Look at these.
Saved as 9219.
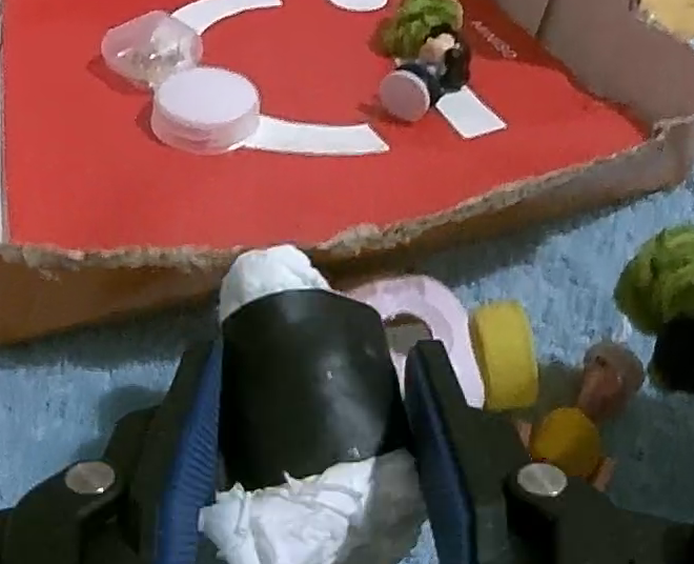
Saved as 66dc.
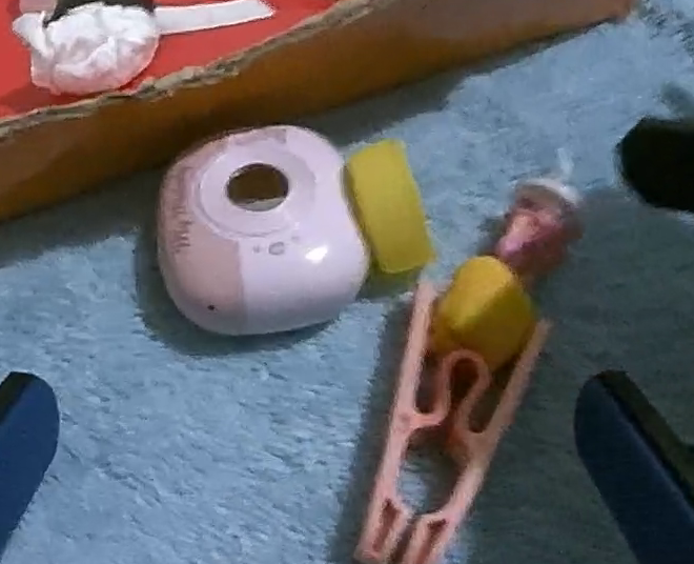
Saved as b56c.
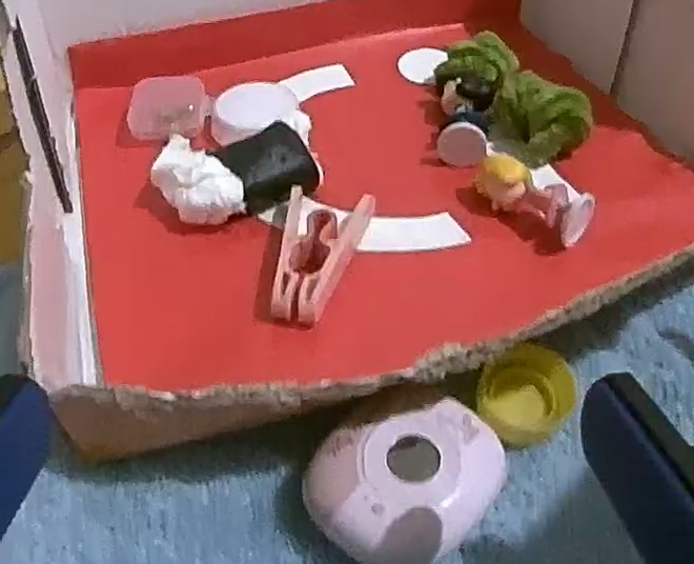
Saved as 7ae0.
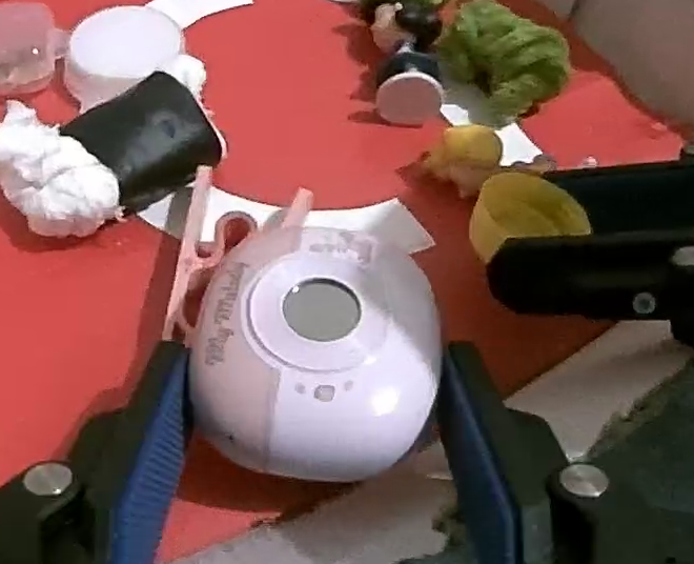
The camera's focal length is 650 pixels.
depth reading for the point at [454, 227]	182 mm.
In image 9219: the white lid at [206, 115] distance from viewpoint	214 mm.
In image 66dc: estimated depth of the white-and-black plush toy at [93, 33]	157 mm.
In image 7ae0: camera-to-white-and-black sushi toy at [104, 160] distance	151 mm.
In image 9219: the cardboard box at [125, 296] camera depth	152 mm.
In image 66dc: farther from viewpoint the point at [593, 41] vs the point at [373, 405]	The point at [593, 41].
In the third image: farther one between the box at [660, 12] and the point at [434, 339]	The box at [660, 12].
